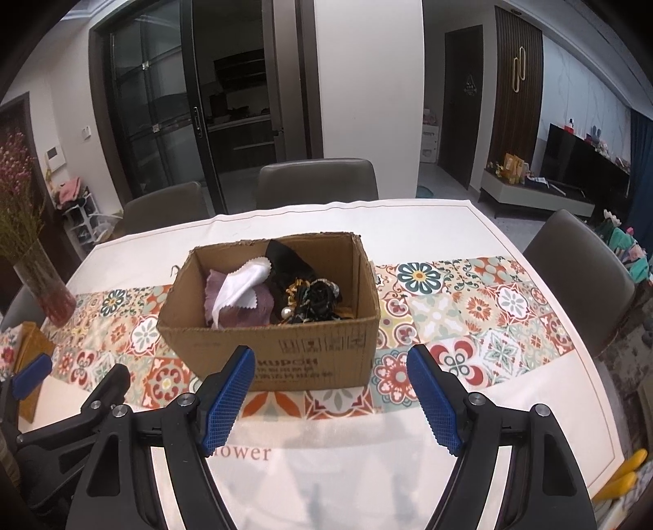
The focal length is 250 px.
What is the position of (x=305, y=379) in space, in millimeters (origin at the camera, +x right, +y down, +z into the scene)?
(-31, 122, 294)

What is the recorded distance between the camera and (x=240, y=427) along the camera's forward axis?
0.285m

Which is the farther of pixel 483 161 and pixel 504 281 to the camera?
pixel 483 161

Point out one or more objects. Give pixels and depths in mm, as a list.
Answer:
- white cloth (241, 285): 310 mm
- scrunchie (318, 298): 323 mm

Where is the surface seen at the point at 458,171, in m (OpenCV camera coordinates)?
(1.663, -1.415, 2.733)

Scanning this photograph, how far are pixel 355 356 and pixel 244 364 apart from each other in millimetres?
172

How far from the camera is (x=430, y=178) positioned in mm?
2806

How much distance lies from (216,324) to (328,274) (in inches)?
6.91

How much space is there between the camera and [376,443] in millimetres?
266

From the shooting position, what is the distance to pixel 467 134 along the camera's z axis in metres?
2.328

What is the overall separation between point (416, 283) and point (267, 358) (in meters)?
0.329

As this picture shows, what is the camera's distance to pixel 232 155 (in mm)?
3041

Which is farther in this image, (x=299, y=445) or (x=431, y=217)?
(x=431, y=217)

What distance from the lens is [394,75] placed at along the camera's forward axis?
3.333 feet

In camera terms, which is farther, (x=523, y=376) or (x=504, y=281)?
(x=504, y=281)

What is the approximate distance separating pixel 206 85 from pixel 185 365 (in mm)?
3923

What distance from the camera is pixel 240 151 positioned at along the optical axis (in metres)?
3.017

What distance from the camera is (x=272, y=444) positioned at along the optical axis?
27.0 centimetres
